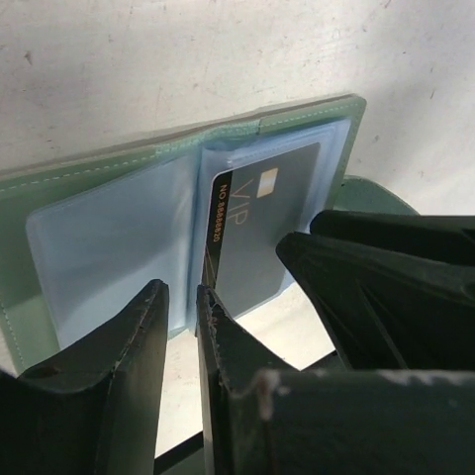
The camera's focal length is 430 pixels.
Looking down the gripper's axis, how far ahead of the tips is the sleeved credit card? 35mm
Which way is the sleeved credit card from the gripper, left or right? Right
